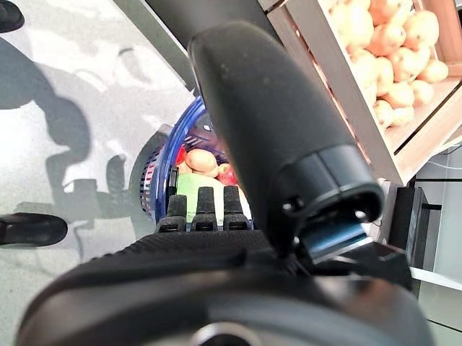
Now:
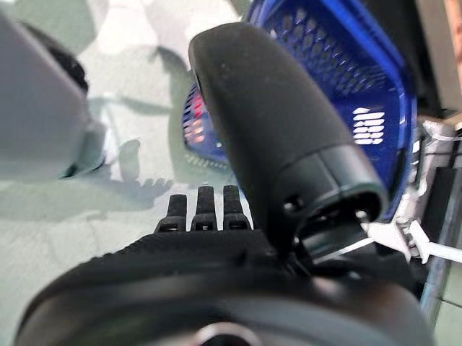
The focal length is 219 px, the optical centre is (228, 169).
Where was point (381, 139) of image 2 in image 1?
hidden
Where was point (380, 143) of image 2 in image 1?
hidden
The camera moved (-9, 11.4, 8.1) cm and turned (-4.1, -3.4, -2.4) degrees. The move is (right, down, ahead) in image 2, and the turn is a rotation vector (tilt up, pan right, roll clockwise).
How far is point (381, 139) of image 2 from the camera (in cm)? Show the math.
Same point in image 1: hidden, so can't triangulate
Depth by eye ≈ 41.2 cm
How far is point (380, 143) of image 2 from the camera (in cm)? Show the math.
Same point in image 1: hidden, so can't triangulate
Depth by eye ≈ 41.2 cm
